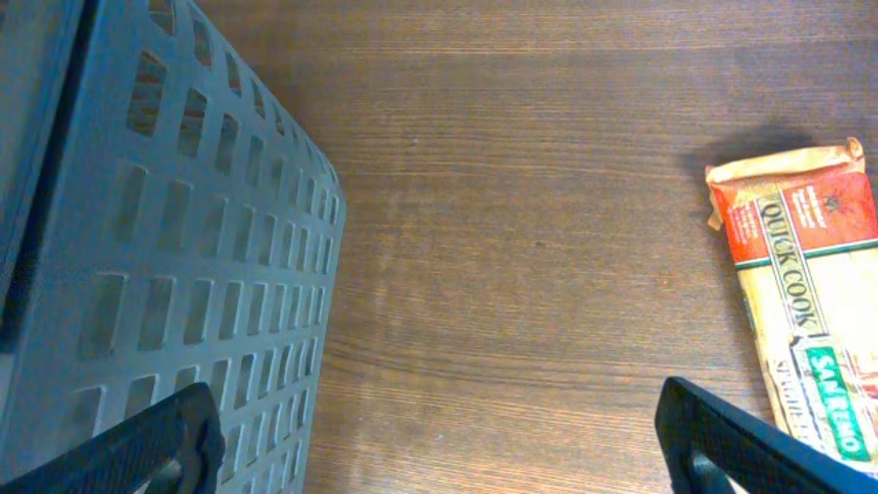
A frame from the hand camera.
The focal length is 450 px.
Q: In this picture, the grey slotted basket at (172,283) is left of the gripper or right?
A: From what I can see, left.
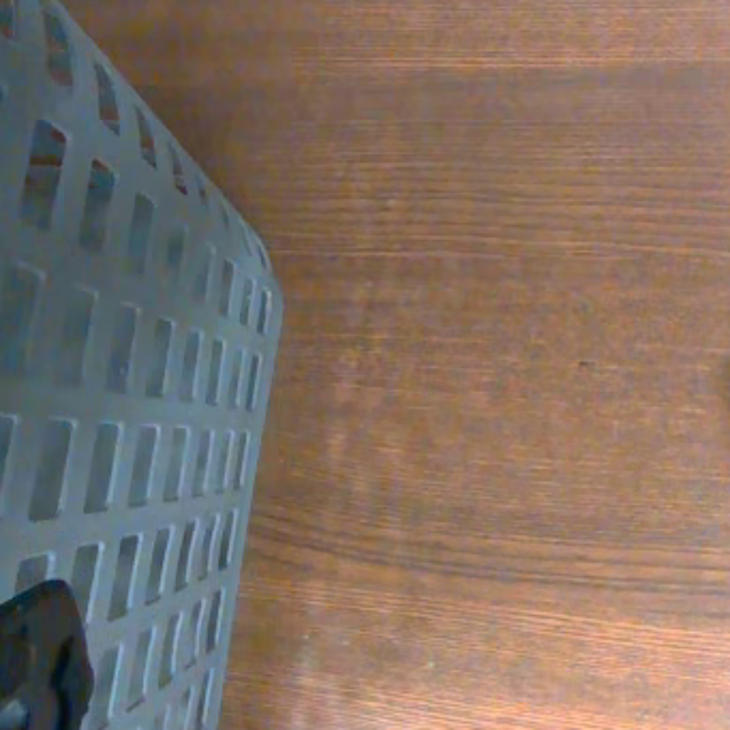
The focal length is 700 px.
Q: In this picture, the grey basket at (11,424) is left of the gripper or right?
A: From what I can see, left.
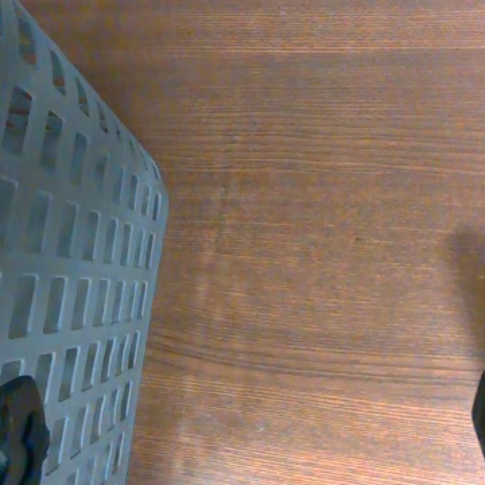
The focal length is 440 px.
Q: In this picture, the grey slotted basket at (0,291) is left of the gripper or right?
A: From what I can see, left.
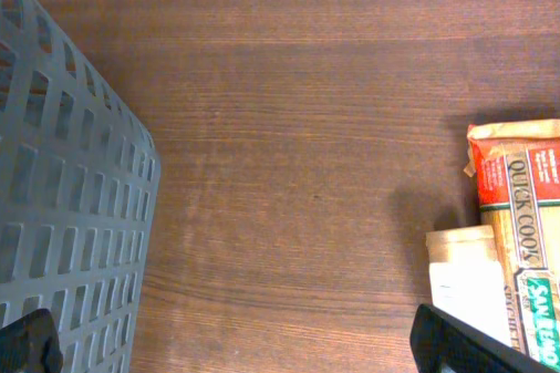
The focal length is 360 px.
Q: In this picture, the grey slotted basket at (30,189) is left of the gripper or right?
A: From what I can see, left.
